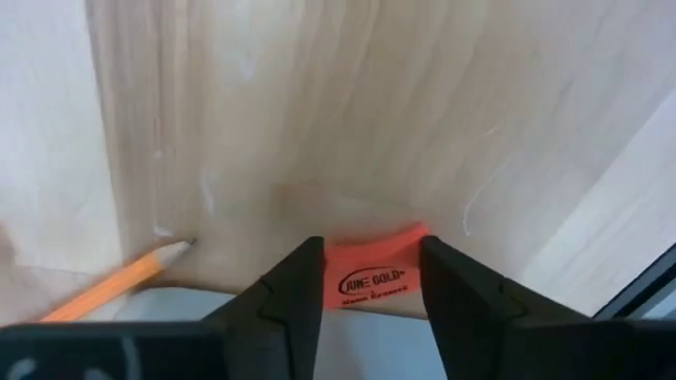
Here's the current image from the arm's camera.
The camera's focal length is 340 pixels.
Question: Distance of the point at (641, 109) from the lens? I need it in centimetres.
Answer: 8 cm.

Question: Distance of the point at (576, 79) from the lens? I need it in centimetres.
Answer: 8 cm.

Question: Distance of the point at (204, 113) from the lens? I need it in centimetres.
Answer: 8 cm.

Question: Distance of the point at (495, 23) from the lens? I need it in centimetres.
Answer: 7 cm.

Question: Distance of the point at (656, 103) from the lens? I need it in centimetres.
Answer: 8 cm.

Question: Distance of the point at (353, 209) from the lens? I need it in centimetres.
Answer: 9 cm.

